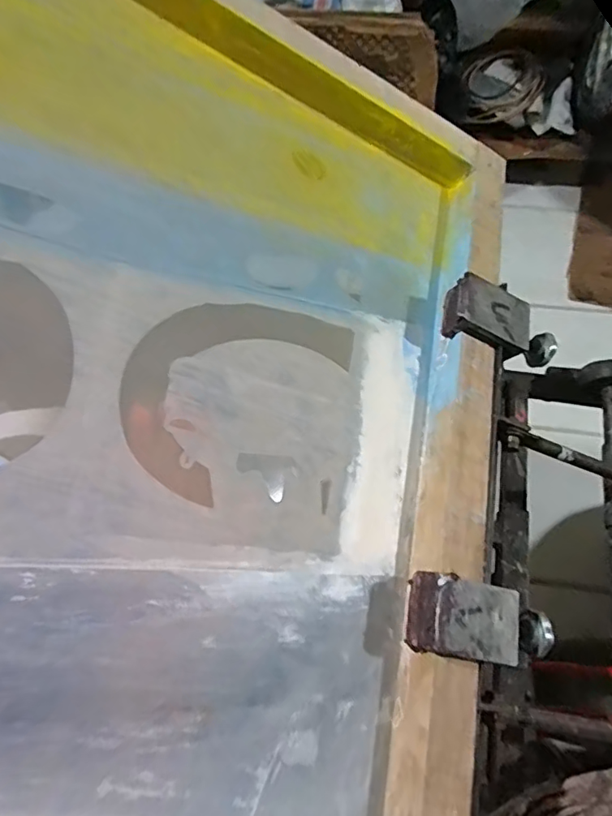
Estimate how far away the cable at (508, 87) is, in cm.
156.4
